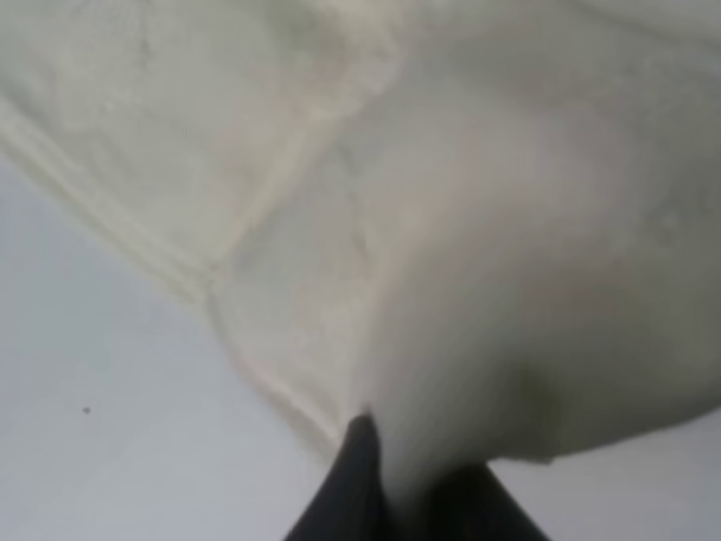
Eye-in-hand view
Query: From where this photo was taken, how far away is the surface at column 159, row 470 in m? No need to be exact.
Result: 0.19 meters.
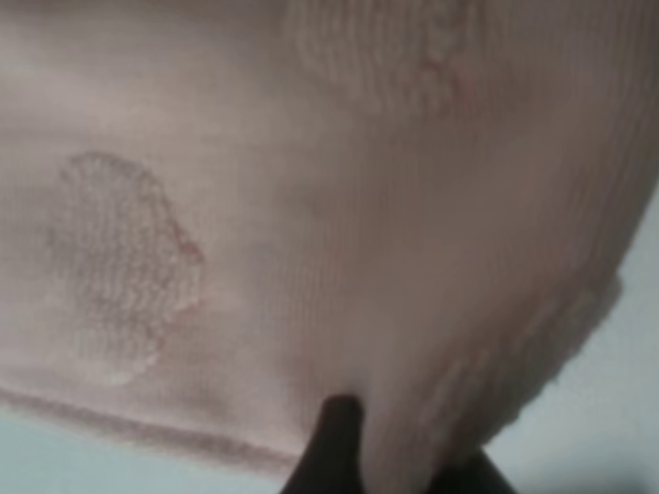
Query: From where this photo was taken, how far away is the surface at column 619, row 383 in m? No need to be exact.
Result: 0.15 meters.
